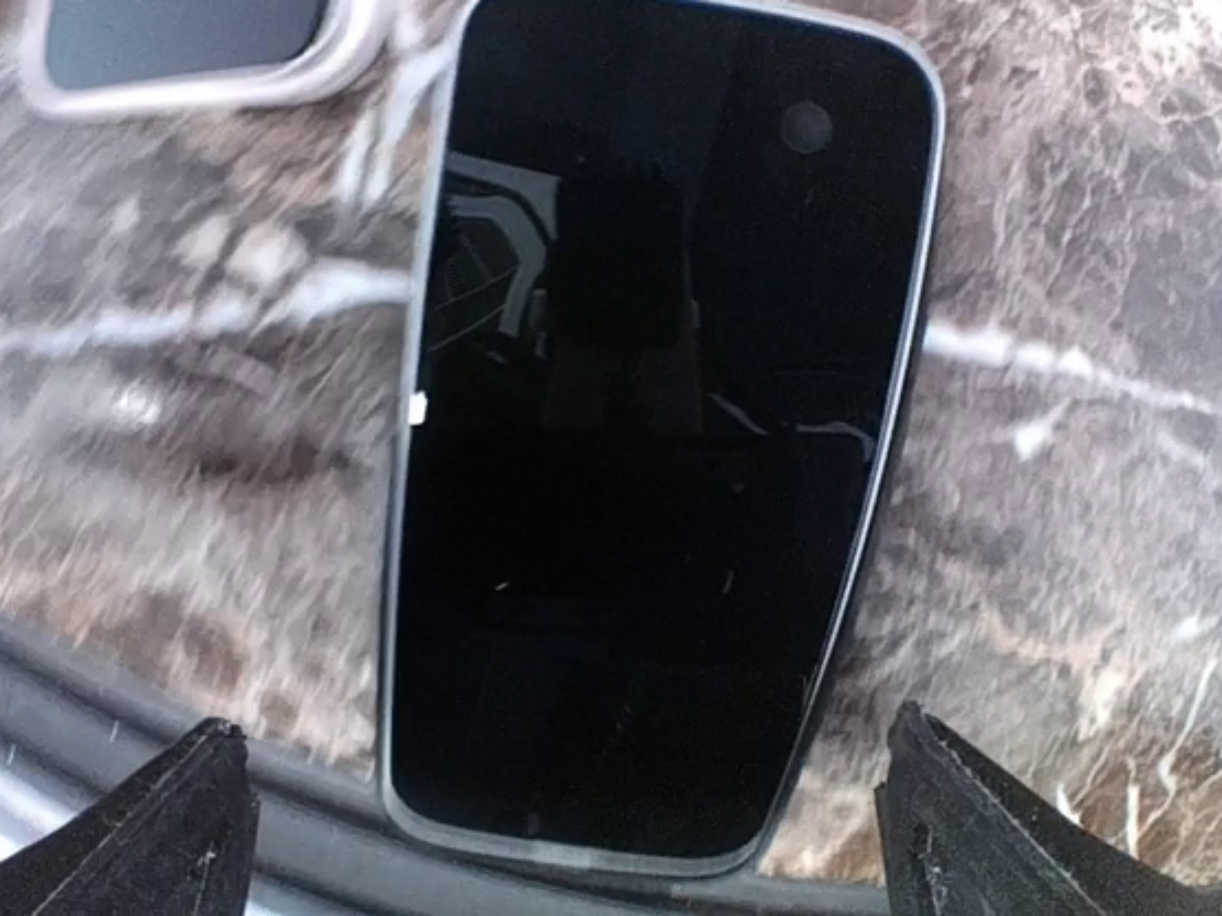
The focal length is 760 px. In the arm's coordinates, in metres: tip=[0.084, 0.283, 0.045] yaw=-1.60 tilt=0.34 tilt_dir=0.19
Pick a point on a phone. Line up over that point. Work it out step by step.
Phone: at (677, 238)
Going straight down, the gripper lands at: (582, 671)
Gap right in the picture ≈ 0.015 m
Gap up in the picture ≈ 0.071 m
Picture right, in the arm's axes = (cos(yaw), sin(yaw)) = (cos(-1.60), sin(-1.60)) = (-0.029, -1.000)
Picture up, in the arm's axes = (-sin(yaw), cos(yaw)) = (1.000, -0.029)
Move = gap right × picture right + gap up × picture up = 0.015 × (-0.029, -1.000) + 0.071 × (1.000, -0.029) = (0.071, -0.017) m
Goal = tip + move = (0.084, 0.283) + (0.071, -0.017) = (0.155, 0.266) m
Distance to move = √(0.071² + (-0.017)²) = 0.073 m
Lined up before the move (within 0.02 m)? 0.073 ≥ 0.02, so no
